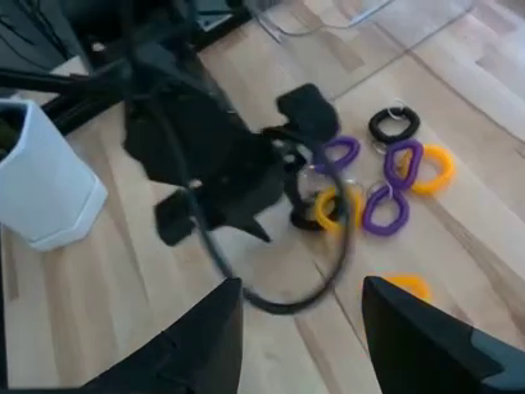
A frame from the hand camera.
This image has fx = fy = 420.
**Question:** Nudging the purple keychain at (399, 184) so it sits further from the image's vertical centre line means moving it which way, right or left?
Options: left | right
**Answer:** right

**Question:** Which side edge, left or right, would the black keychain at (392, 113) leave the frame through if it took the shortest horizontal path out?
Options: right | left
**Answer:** right

